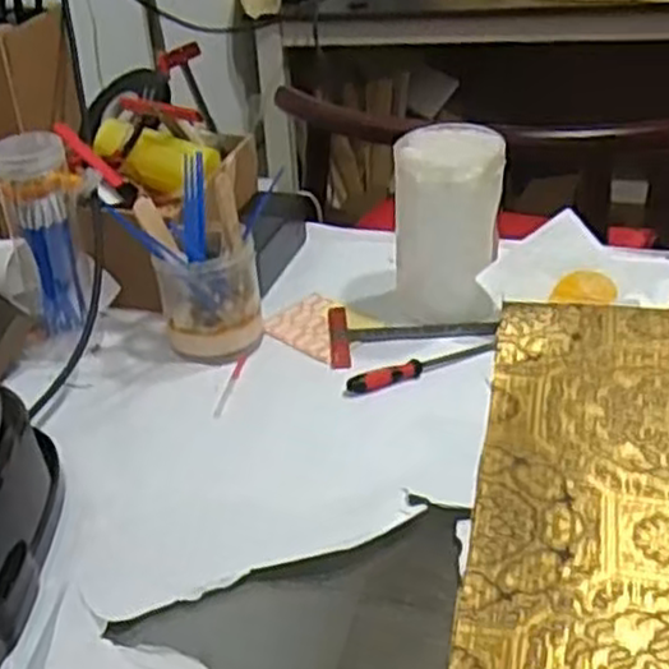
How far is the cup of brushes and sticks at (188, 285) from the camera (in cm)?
74.3
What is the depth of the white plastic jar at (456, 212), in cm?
73.6
